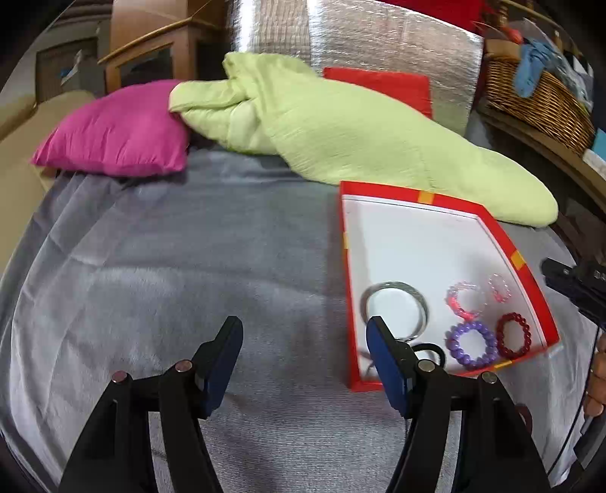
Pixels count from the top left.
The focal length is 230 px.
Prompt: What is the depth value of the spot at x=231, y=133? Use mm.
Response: Roughly 331 millimetres

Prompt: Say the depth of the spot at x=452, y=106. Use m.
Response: Roughly 0.647 metres

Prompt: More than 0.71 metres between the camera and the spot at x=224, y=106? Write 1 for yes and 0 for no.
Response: 0

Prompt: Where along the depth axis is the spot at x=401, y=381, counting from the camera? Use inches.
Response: Roughly 2.8 inches

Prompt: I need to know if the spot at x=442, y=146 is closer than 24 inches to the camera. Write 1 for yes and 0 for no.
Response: 1

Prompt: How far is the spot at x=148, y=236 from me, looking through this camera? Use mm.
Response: Roughly 273 millimetres

